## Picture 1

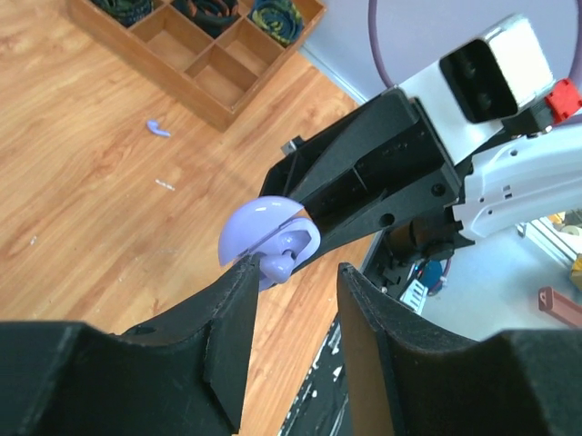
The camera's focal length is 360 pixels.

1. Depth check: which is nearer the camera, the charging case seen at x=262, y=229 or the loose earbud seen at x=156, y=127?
The charging case.
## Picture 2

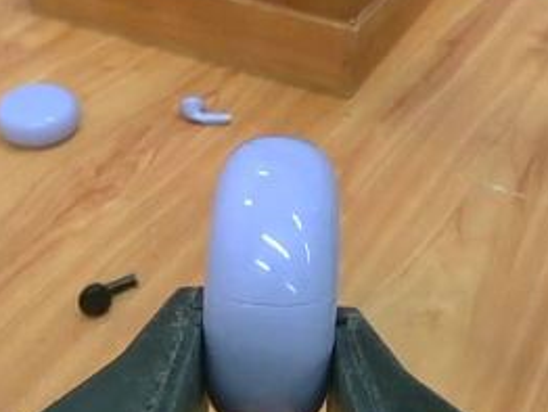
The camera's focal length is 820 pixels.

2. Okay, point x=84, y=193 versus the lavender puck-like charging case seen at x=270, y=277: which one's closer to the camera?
The lavender puck-like charging case seen at x=270, y=277.
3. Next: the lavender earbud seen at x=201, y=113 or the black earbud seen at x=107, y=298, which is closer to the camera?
The black earbud.
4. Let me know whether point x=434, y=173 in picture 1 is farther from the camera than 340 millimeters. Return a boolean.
False
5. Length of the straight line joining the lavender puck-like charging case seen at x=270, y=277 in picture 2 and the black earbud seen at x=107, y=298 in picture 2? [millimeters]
~273 millimeters.
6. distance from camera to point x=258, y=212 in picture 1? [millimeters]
~157 millimeters.
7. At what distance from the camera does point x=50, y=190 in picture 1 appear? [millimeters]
~405 millimeters.
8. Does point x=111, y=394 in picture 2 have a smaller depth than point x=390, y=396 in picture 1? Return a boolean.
False
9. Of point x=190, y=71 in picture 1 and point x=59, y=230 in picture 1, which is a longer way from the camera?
Point x=190, y=71 in picture 1.
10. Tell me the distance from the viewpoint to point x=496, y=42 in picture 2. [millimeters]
~583 millimeters.
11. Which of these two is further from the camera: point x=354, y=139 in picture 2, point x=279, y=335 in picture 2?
Point x=354, y=139 in picture 2.
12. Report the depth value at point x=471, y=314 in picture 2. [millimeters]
~379 millimeters.
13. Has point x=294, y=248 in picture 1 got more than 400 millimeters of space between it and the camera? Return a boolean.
False
